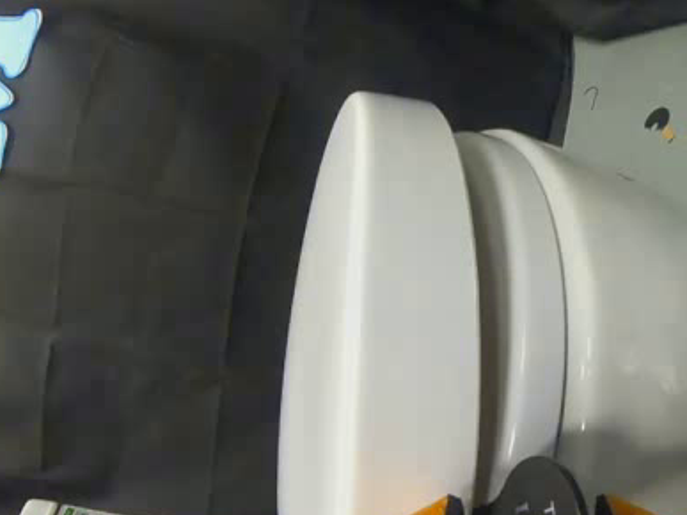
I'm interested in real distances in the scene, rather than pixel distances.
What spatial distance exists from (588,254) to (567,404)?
5.3cm

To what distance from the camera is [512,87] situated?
1.033 m

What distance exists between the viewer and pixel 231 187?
3.409 feet

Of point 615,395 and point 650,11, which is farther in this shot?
point 650,11

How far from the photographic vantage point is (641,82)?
67.9 cm

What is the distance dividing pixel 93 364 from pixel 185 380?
197 millimetres

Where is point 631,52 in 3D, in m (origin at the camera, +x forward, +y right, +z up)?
(0.716, 0.394, 0.350)

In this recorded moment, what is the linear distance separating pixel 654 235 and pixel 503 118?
920 mm

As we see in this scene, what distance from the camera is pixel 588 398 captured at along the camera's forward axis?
14.9 centimetres

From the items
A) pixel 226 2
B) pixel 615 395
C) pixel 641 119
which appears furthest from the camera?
pixel 226 2

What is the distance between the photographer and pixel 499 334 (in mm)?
159

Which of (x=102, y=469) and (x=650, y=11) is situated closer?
(x=650, y=11)

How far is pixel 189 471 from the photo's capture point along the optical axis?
106.1 cm

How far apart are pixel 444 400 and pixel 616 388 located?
0.173 ft

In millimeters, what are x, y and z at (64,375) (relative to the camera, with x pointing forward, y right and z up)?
(1048, -578, -254)

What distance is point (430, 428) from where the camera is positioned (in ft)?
0.467

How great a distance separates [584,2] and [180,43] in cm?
74.5

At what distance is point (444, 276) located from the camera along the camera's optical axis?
0.515 feet

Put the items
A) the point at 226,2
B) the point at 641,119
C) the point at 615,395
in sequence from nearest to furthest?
the point at 615,395, the point at 641,119, the point at 226,2

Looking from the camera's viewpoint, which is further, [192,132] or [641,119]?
[192,132]

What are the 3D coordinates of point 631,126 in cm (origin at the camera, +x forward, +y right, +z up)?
(68.3, 37.1, 20.5)

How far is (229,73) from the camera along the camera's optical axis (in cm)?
102.6

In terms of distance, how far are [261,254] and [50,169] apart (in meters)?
0.480
